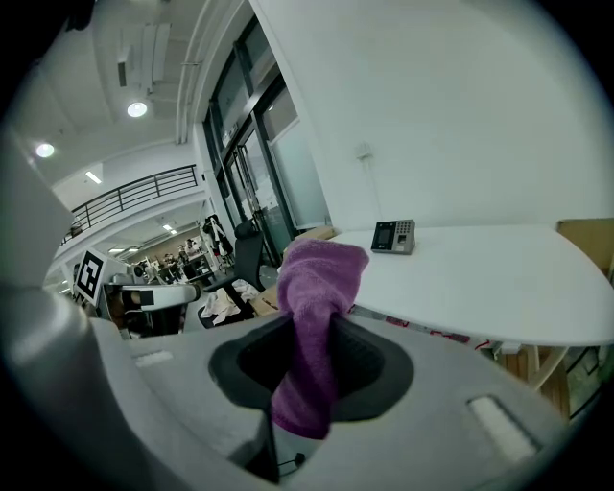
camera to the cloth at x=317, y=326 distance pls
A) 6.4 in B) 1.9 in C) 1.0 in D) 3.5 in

D

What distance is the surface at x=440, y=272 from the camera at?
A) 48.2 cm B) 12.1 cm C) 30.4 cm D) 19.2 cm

C

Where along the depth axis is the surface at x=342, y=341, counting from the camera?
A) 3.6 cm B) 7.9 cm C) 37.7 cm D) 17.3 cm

B

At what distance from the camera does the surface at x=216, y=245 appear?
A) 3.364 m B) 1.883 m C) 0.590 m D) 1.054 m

A

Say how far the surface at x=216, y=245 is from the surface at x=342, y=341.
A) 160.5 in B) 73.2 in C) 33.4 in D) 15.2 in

A

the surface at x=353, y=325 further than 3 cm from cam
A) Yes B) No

A

